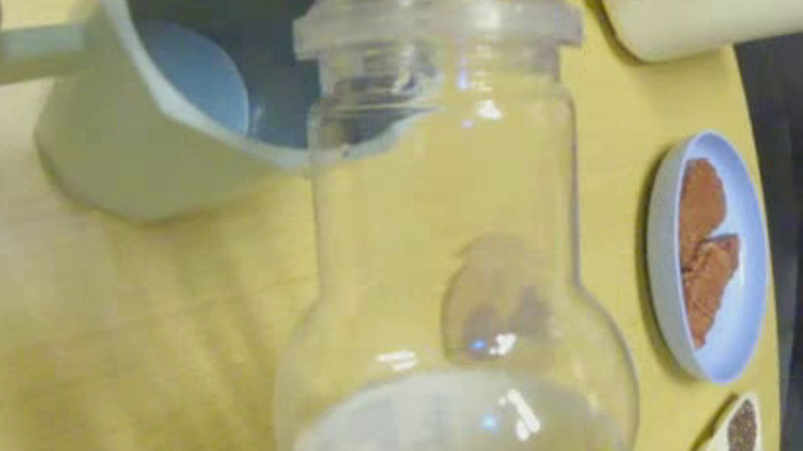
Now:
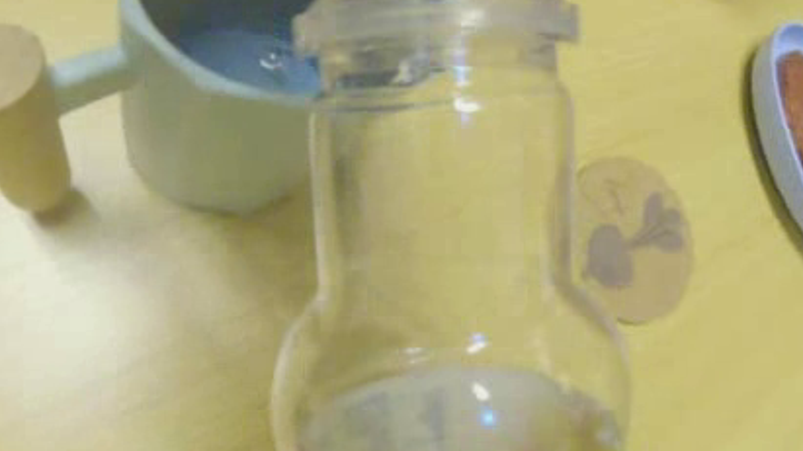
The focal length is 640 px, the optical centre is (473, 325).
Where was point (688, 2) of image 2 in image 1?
[621, 92]
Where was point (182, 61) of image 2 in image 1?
[140, 57]
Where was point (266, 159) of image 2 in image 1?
[180, 171]
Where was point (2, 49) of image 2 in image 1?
out of view
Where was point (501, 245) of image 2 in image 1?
moved
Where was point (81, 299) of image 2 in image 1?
out of view
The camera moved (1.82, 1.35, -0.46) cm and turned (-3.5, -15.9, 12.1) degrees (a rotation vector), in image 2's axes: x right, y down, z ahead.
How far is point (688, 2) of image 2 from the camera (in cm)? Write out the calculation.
In image 1: (621, 92)
Lens distortion: too large to triangulate
Depth ≈ 35.7 cm
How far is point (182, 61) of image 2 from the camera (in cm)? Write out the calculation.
In image 1: (140, 57)
Lens distortion: too large to triangulate
Depth ≈ 10.6 cm
